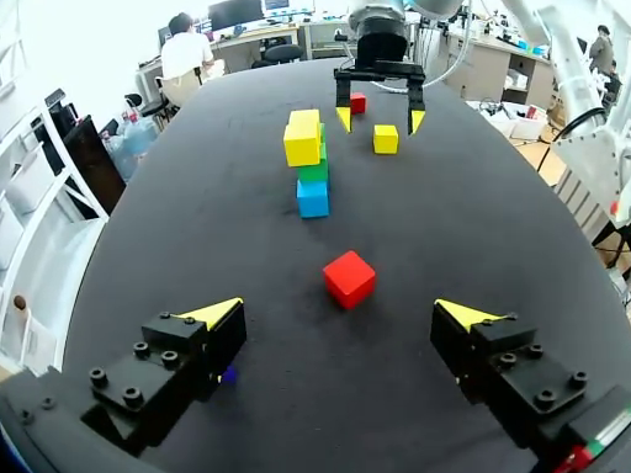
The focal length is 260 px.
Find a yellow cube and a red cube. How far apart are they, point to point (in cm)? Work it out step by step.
Yellow cube: at (302, 144), depth ≈ 22.8 cm
Red cube: at (348, 276), depth ≈ 19.4 cm
Difference across the image ≈ 11.7 cm
Depth difference = 22.8 − 19.4 = 3.4 cm
Total distance = √(difference across the image² + depth difference²) = √(11.7² + 3.4²) = 12.2 cm
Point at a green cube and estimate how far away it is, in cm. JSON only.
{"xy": [316, 173], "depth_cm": 26.4}
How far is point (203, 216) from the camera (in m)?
0.284
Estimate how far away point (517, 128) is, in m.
1.709
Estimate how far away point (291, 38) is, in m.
2.025
